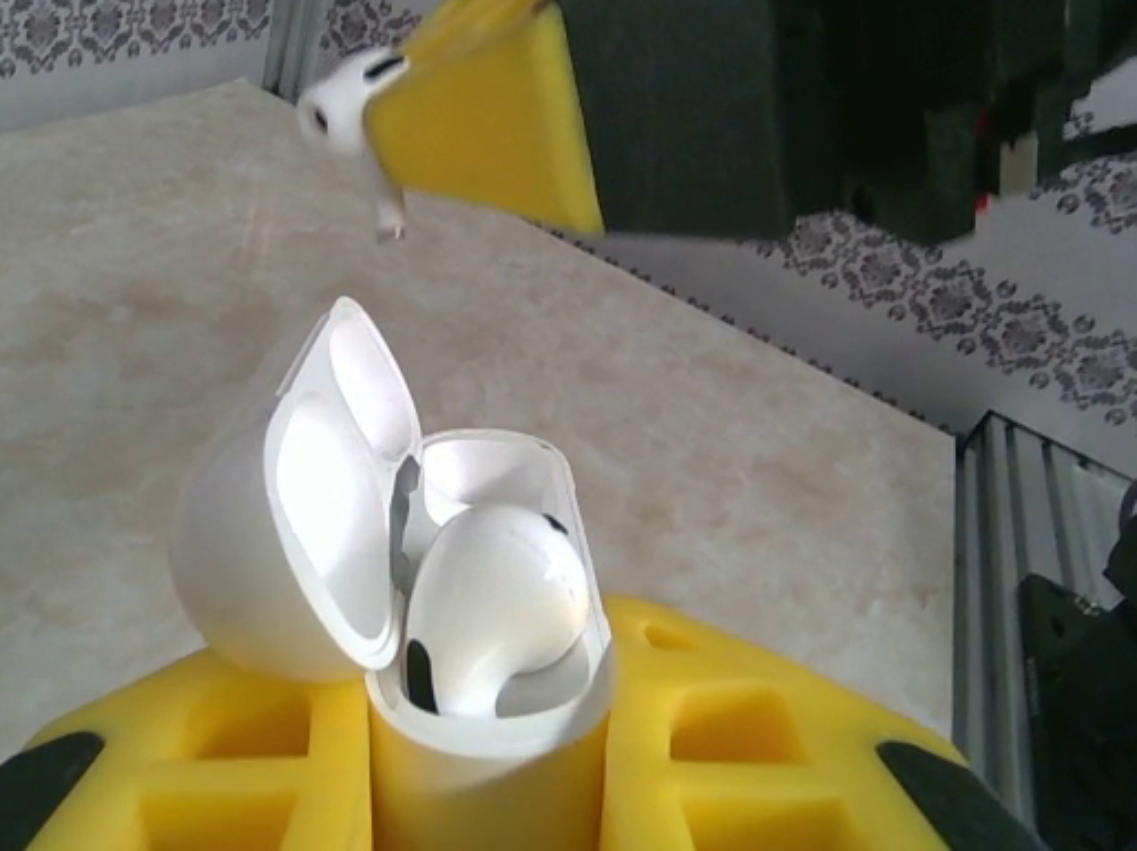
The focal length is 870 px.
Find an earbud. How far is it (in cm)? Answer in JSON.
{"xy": [498, 608], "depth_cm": 7.0}
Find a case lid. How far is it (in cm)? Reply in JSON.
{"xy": [346, 429], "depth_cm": 8.6}
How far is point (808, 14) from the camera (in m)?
0.134
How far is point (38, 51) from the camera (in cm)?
64.4
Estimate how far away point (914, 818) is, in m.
0.054
